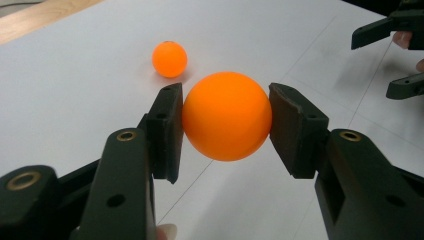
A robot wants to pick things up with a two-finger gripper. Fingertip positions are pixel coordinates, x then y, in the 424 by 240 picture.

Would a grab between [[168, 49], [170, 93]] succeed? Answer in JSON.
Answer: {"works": true}

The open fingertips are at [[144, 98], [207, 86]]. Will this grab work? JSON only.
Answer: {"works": false, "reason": "misses"}

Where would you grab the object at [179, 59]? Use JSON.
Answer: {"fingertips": [[149, 60], [192, 79]]}

